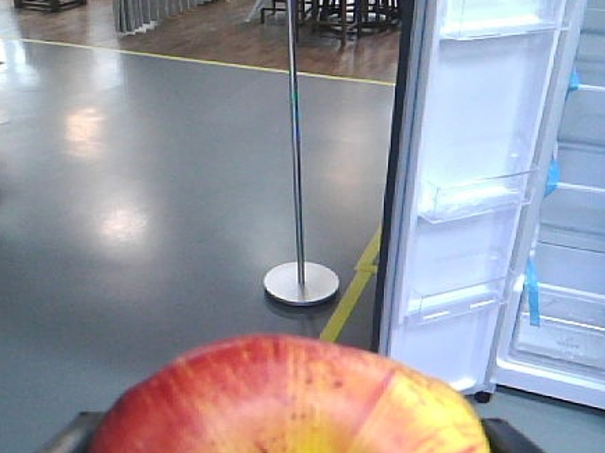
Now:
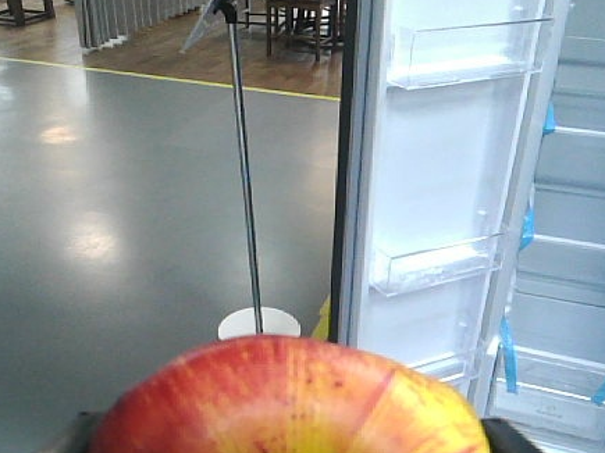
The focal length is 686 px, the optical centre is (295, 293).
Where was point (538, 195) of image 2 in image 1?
[561, 151]
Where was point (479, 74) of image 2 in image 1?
[516, 30]
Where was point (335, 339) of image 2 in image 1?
[384, 270]
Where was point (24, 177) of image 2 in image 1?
[73, 149]
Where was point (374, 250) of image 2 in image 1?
[423, 184]
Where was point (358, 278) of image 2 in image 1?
[407, 212]
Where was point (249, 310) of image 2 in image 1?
[292, 264]
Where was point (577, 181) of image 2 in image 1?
[596, 140]
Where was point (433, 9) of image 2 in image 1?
out of view
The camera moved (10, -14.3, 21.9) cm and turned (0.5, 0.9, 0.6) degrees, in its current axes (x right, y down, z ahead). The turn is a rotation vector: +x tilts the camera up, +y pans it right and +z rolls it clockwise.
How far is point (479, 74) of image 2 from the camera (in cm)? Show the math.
In image 1: (516, 30)
Lens distortion: small
Without the rotation = (516, 30) rotated by (-0.5, -0.9, -0.6) degrees = (501, 36)
Parallax in y = 36 - 74 = -38 px
Pixels from centre = 36 - 293 = -257 px
Depth = (focal length · move down - pixels from centre · move ahead) / parallax = (686 · (-14.3) - (-257) · 21.9) / (-38) = (-9809.8 - (-5628.3)) / (-38) = -4181.5 / (-38) = 110.0 cm
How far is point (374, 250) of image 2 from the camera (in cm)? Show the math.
In image 1: (423, 184)
Lens distortion: small
Without the rotation = (423, 184) rotated by (-0.5, -0.9, -0.6) degrees = (411, 189)
Parallax in y = 189 - 250 = -61 px
Pixels from centre = 189 - 293 = -104 px
Depth = (focal length · move down - pixels from centre · move ahead) / parallax = (686 · (-14.3) - (-104) · 21.9) / (-61) = (-9809.8 - (-2277.6)) / (-61) = -7532.2 / (-61) = 123.5 cm
